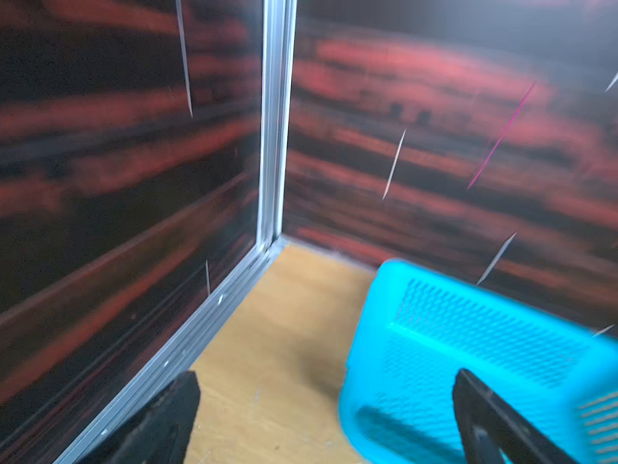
Input: How far away from the viewer does the point at [561, 42] sit?
Output: I'd say 31.7 cm.
Input: Any idea how far the point at [229, 184] is from the point at [561, 42]?
Output: My estimate is 49.3 cm.
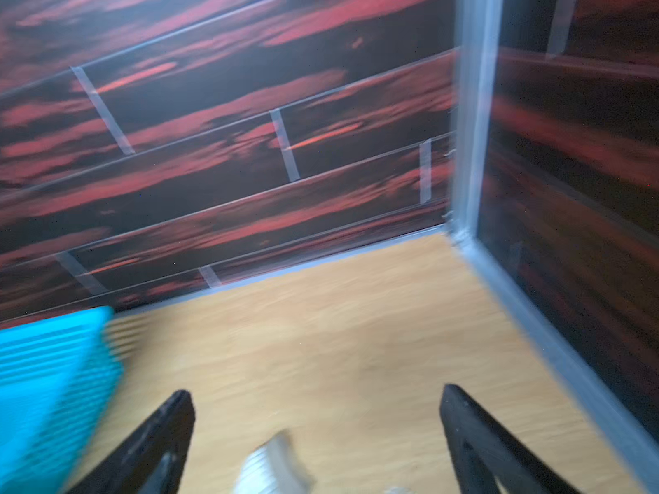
Input: How far away from the viewer does the point at [200, 296] sit?
Output: I'd say 53.5 cm.
Input: Any idea how far the point at [499, 428] is from the point at [246, 434]?
Output: My estimate is 33.2 cm.
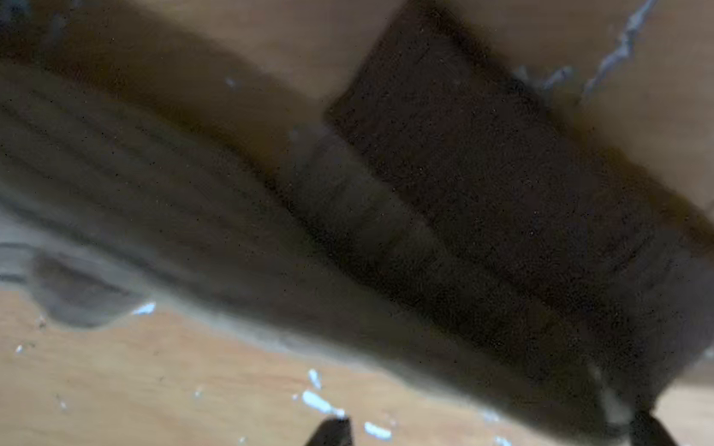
Input: How far away from the viewer does the point at [688, 253] sit?
Output: I'd say 8.1 cm.
Input: Any idea how far the point at [252, 103] is from the point at [343, 79]?
Output: My estimate is 1.9 cm.
